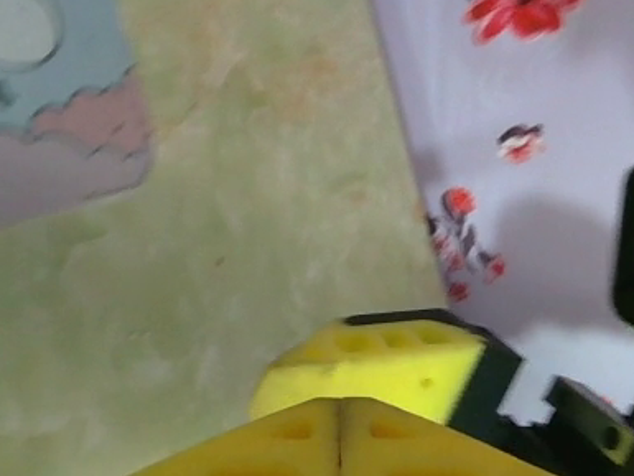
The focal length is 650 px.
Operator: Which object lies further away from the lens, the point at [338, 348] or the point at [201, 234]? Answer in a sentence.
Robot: Of the point at [338, 348] and the point at [201, 234], the camera is farther from the point at [201, 234].
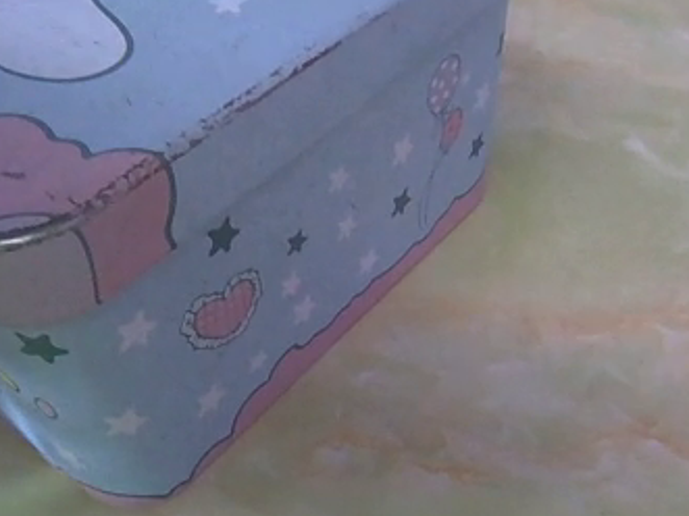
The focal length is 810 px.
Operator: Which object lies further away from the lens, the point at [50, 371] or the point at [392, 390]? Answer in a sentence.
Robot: Of the point at [50, 371] and the point at [392, 390], the camera is farther from the point at [392, 390].
